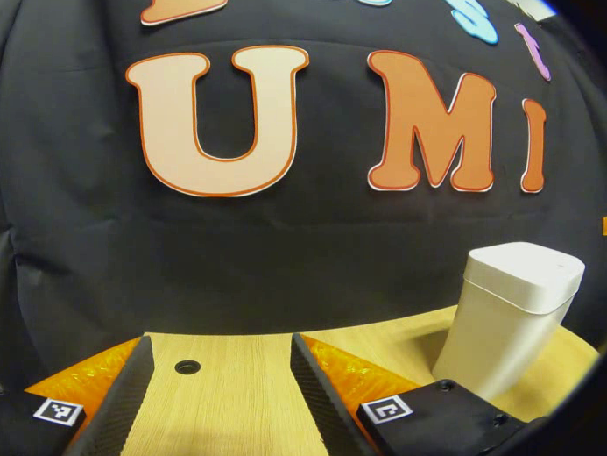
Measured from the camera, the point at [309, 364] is 5 inches away.
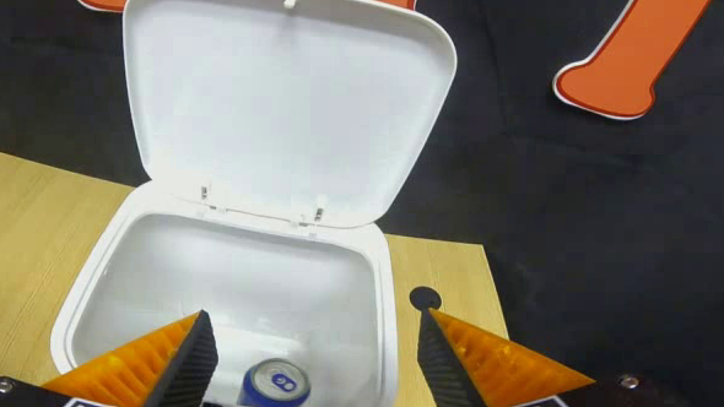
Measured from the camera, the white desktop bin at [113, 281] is 9 inches away.
